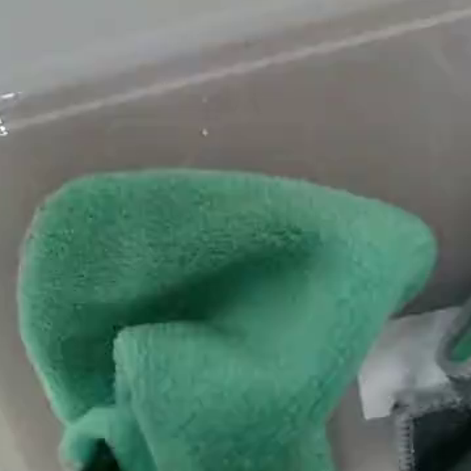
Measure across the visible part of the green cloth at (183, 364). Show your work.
True size ~ 8.6 cm
Endpoints: (17, 296), (326, 424)
Size in pixels = sqrt((326 - 17)**2 + (424 - 296)**2) = 334 px
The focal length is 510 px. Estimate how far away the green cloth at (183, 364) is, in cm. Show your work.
Distance from the camera = focal length * true size / size in pixels = 510 * 8.6 / 334 = 13.1 cm
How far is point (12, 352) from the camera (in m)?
0.176
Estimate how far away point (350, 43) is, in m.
0.143
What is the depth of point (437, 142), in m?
0.152
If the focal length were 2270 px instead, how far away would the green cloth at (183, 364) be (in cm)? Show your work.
Distance from the camera = focal length * true size / size in pixels = 2270 * 8.6 / 334 = 58.4 cm
